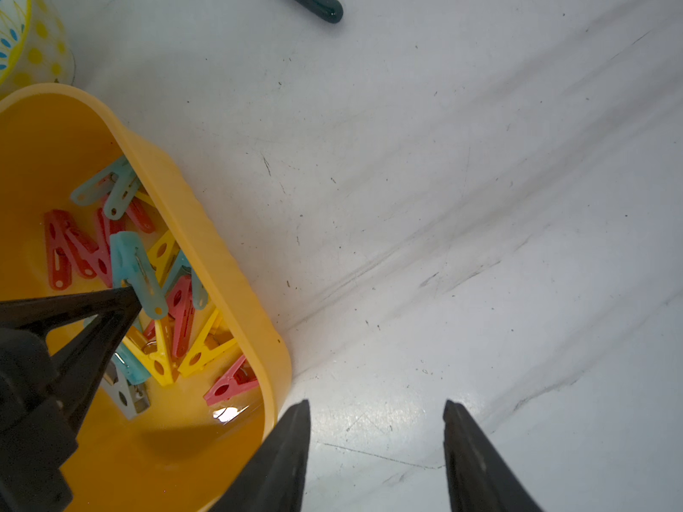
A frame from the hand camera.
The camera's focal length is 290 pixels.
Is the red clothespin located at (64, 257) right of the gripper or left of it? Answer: Left.
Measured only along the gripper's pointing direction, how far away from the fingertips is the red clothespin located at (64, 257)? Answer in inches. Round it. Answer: About 5 inches.
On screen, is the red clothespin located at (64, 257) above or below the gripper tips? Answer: Above.
